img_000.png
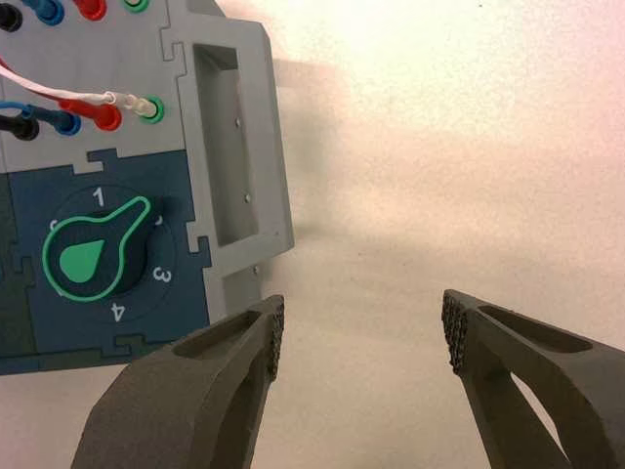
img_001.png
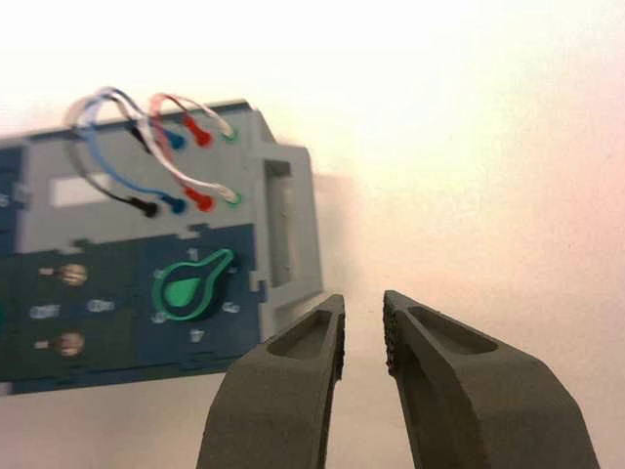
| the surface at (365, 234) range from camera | 40 centimetres |
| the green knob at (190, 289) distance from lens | 30 centimetres |
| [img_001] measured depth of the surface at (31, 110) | 50 centimetres |
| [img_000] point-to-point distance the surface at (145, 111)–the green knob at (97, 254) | 7 centimetres |
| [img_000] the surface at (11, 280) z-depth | 23 centimetres |
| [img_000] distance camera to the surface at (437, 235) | 29 centimetres |
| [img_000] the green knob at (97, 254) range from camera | 21 centimetres |
